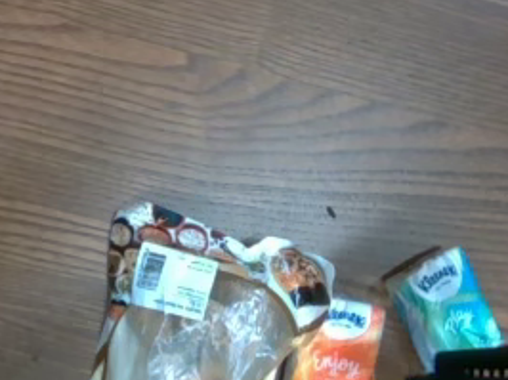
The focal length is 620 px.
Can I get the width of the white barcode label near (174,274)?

Approximately 4.6 cm.

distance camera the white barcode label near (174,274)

Approximately 38.0 cm.

